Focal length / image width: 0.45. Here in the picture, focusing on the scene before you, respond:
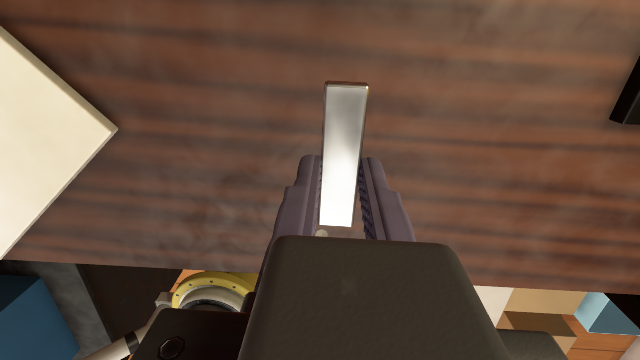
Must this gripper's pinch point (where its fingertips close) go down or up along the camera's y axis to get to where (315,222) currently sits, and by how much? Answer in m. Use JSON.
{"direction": "down", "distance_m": 0.023}

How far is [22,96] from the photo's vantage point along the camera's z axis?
9.83 inches

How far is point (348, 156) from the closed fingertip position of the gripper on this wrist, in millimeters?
12

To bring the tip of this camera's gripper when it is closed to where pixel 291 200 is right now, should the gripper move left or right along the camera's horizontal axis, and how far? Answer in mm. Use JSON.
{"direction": "left", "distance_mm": 23}

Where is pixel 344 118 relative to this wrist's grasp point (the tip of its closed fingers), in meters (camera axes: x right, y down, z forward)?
(0.001, -0.025, -0.019)

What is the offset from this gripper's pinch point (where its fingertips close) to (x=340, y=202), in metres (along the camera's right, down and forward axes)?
(0.001, 0.019, 0.004)

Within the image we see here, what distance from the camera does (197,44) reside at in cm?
23.6

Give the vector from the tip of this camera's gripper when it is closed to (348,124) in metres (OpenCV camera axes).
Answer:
(0.003, -0.022, -0.018)

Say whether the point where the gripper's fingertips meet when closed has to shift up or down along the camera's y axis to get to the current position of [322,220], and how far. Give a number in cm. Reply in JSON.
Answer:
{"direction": "down", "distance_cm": 3.0}

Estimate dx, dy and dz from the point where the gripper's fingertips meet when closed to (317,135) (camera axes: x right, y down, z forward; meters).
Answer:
(-0.013, -0.034, 0.099)

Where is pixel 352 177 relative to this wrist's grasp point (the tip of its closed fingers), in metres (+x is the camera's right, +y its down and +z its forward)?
(0.007, 0.004, -0.004)

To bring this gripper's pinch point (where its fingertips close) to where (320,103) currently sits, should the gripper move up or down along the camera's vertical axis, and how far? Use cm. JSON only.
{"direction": "up", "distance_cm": 6.0}

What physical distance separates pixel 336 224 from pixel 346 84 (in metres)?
0.082

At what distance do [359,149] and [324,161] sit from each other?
2.0 centimetres

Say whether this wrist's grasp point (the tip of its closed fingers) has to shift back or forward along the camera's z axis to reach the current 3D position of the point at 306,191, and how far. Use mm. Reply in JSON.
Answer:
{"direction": "back", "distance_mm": 42}

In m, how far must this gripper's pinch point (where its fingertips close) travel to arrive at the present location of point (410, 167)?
0.132

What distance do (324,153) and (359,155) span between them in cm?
1.9

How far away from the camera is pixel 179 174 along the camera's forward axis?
292 millimetres

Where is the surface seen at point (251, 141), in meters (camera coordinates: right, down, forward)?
(-0.063, -0.035, 0.272)

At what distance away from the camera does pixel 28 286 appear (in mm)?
741
